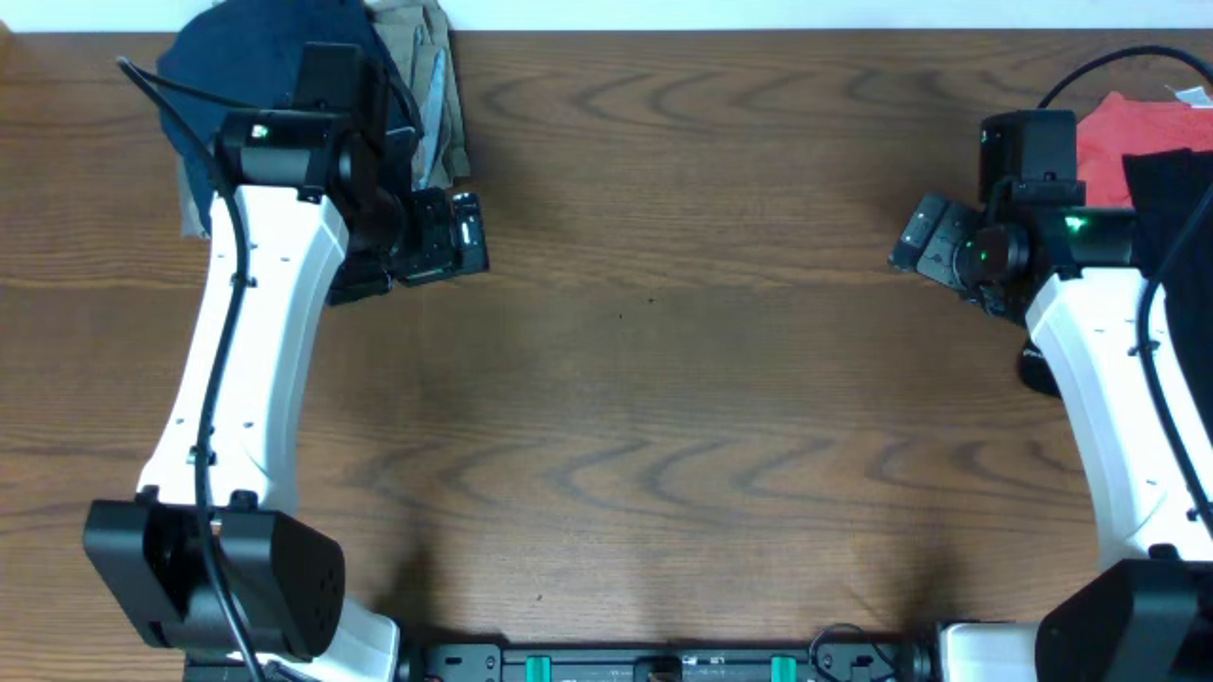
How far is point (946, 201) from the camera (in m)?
0.73
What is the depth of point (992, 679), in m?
0.60
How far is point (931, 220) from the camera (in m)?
0.73
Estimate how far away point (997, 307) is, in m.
0.70
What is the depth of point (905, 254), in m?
0.74
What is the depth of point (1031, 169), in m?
0.58
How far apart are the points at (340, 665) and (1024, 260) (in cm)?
51.8
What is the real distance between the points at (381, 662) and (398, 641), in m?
0.03
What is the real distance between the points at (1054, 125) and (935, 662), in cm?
41.9
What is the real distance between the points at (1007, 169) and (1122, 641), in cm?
32.7
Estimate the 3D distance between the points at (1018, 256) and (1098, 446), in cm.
12.7
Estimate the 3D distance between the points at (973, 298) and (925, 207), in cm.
8.7
